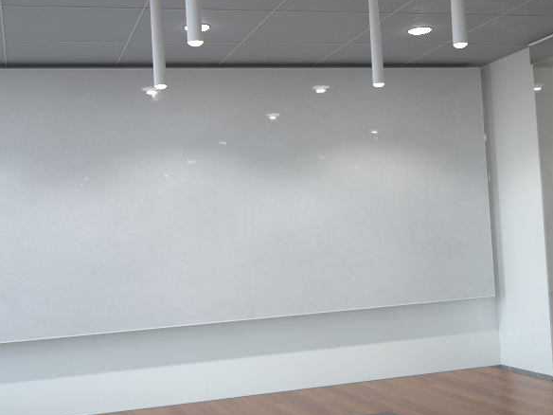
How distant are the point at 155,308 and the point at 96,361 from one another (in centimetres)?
76

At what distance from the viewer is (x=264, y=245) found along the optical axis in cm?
829

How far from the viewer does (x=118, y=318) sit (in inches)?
308

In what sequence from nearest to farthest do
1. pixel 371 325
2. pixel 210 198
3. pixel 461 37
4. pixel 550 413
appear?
pixel 550 413 → pixel 461 37 → pixel 210 198 → pixel 371 325

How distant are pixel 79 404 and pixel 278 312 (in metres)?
2.09

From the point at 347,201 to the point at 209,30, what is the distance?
2442 mm

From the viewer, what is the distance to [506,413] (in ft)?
12.1

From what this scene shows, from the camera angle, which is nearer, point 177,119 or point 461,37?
point 461,37

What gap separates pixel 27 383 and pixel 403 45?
4748mm

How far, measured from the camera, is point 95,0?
5992 millimetres

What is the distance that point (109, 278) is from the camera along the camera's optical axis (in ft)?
25.7

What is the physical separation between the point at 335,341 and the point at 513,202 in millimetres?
2383

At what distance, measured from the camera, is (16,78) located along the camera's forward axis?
25.3 ft

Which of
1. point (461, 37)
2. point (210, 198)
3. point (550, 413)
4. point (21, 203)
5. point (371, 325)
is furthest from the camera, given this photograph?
point (371, 325)

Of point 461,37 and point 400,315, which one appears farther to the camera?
point 400,315

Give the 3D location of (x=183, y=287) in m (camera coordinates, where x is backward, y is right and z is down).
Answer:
(-8.03, -0.89, 0.77)

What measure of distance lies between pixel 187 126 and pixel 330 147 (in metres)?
1.46

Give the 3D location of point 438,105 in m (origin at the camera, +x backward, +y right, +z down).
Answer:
(-8.93, 1.72, -1.08)

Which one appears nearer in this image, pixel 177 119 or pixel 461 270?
pixel 177 119

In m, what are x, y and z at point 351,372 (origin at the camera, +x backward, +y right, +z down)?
(-8.69, 0.79, 1.72)

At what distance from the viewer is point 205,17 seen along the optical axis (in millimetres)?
6615

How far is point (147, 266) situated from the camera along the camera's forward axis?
794cm

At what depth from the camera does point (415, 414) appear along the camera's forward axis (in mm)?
3794
